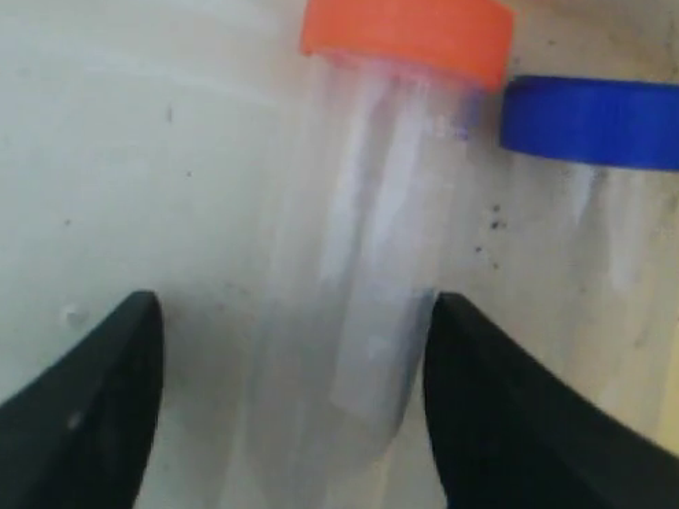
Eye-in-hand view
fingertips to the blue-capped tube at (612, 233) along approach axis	8 mm.
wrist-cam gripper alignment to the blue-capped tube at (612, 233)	57 mm to the right; 17 mm up.
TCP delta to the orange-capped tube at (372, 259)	13 mm to the right; 15 mm up; 1 mm forward.
